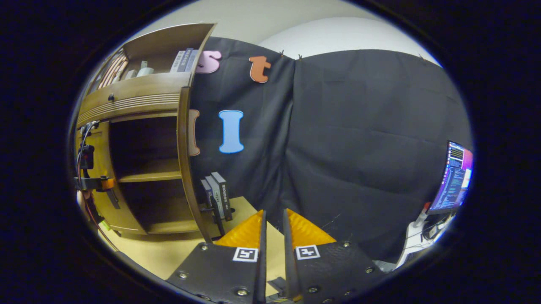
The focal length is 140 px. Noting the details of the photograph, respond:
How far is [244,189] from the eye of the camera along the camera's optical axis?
36.82 inches

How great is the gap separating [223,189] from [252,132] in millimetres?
467

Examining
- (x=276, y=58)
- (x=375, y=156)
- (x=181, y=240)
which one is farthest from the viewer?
(x=276, y=58)

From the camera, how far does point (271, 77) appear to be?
867 millimetres

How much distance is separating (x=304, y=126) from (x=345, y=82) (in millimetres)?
456

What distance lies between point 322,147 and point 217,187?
65.0 centimetres

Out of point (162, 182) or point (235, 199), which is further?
point (235, 199)

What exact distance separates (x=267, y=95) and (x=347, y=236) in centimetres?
125.8

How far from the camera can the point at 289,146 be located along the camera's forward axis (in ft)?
3.275

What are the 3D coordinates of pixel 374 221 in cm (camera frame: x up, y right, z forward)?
(-45.6, 62.6, 53.5)

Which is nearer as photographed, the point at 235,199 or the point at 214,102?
the point at 214,102

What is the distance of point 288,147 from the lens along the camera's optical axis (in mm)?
1000

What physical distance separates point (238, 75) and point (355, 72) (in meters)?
0.752

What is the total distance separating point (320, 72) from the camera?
74.4 centimetres

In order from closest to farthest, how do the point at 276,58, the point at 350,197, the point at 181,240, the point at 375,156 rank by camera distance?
the point at 181,240, the point at 375,156, the point at 350,197, the point at 276,58

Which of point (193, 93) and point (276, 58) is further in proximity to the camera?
point (276, 58)

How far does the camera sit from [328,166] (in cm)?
77.7

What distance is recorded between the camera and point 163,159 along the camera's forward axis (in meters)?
0.508

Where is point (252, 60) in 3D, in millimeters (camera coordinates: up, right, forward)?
(782, -129, 755)

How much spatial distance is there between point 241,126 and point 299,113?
41.7 cm

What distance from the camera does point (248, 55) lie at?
0.731 metres

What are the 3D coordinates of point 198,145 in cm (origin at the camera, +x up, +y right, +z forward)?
(6.4, -40.8, 68.2)

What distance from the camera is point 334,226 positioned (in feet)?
2.428
